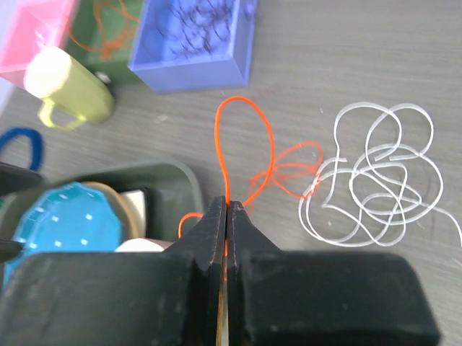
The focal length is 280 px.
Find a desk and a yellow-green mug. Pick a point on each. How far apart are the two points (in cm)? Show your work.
Desk: pixel (361, 50), depth ≈ 39.0 cm
Yellow-green mug: pixel (68, 90), depth ≈ 42.1 cm
Offset across the image ≈ 42.8 cm
Depth offset = 42.1 - 39.0 = 3.1 cm
Distance = √(offset across the image² + depth offset²) = √(42.8² + 3.1²) = 42.9 cm
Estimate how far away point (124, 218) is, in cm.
35.6
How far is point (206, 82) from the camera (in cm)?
43.7
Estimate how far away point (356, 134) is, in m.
0.36
